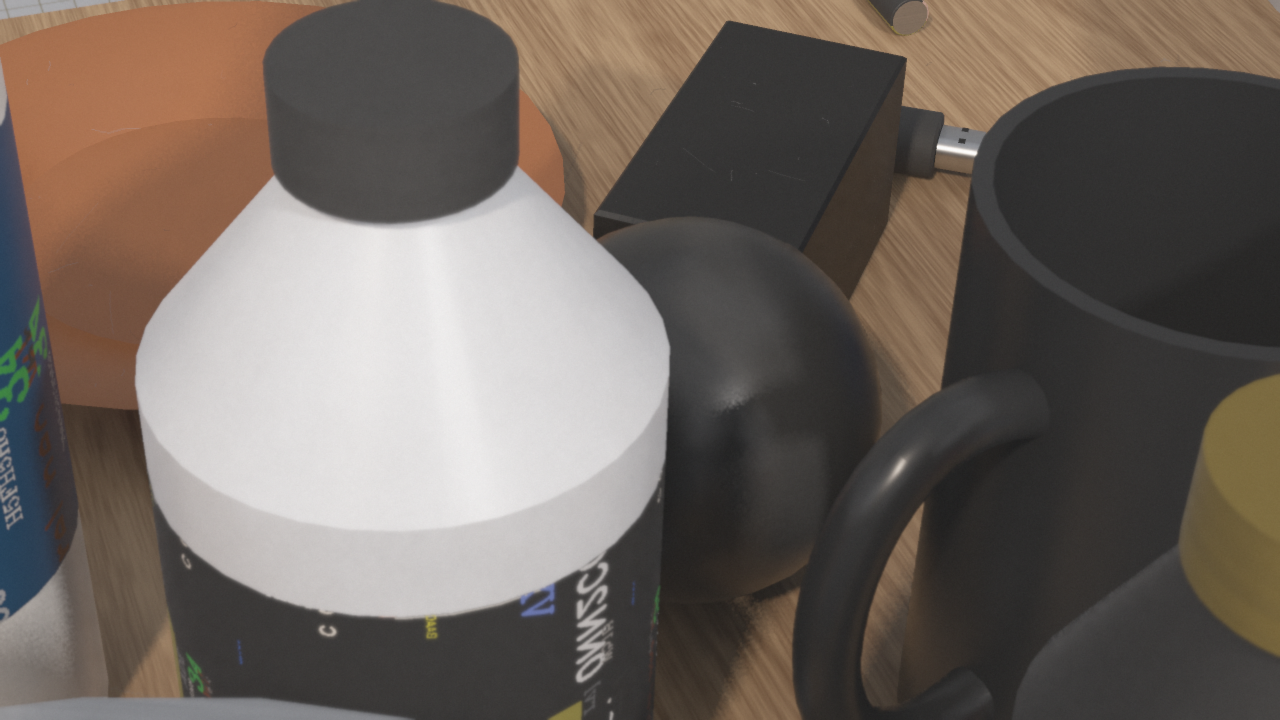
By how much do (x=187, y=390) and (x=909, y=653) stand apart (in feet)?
0.469

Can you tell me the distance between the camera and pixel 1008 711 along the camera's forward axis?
0.335 metres

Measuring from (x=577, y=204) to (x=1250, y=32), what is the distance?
188 mm

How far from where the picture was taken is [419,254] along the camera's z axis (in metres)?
0.259

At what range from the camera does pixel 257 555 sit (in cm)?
26.6

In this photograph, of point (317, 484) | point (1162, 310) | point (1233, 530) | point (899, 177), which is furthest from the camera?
point (899, 177)

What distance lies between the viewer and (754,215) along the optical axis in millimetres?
411

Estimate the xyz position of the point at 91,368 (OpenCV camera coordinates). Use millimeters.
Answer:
(-104, 2, 419)

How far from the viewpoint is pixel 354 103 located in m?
0.251

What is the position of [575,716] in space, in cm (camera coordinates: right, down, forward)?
(-0.9, 4.7, 29.2)

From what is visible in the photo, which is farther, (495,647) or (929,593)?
(929,593)

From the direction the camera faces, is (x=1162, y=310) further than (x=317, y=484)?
Yes

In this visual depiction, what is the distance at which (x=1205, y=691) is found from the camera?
0.712 feet

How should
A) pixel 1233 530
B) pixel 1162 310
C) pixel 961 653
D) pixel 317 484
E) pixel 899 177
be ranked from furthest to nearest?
pixel 899 177 → pixel 1162 310 → pixel 961 653 → pixel 317 484 → pixel 1233 530

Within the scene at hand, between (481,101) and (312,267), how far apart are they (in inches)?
1.14

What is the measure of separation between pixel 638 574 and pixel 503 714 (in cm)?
2.5

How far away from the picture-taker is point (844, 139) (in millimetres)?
433

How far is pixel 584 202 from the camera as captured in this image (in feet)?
1.606

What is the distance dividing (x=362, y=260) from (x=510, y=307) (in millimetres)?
19

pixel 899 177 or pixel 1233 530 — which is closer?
pixel 1233 530

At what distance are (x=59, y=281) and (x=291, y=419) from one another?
0.690 feet

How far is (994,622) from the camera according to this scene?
12.93 inches

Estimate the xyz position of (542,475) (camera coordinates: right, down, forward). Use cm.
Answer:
(-1.2, 1.4, 26.4)
